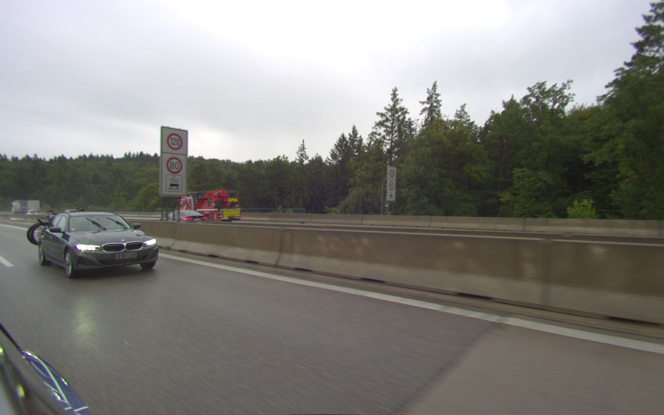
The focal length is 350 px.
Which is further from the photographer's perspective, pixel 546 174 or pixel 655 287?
pixel 546 174

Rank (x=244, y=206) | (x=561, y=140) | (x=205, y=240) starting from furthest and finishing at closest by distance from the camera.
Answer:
(x=561, y=140) > (x=244, y=206) > (x=205, y=240)

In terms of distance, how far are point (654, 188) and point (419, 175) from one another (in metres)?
25.1

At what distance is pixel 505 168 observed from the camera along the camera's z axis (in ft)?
202

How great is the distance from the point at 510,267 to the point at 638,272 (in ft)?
5.03

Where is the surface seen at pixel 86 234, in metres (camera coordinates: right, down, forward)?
(-6.65, 0.76, 9.58)

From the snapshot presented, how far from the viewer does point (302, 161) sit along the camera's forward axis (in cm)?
6832

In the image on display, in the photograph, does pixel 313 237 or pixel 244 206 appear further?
pixel 244 206

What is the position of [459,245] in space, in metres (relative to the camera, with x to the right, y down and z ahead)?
(2.31, 0.66, 6.02)

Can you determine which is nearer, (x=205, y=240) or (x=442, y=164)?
(x=205, y=240)

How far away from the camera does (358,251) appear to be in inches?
291

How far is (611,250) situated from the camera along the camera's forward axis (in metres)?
4.71

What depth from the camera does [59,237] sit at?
30.8ft

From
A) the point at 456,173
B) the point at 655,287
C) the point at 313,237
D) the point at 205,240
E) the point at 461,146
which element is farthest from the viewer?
the point at 456,173

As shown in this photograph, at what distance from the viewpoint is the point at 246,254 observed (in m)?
9.94

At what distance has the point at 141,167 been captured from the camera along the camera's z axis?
47.6ft

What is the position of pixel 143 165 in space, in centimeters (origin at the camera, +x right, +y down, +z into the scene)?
(-773, -166, 1458)

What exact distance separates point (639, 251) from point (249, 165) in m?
73.2

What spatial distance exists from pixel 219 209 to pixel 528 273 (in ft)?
108

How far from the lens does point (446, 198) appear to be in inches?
2156

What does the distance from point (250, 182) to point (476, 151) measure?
43.1 meters

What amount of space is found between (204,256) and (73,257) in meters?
3.45

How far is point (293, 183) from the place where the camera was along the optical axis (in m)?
74.2
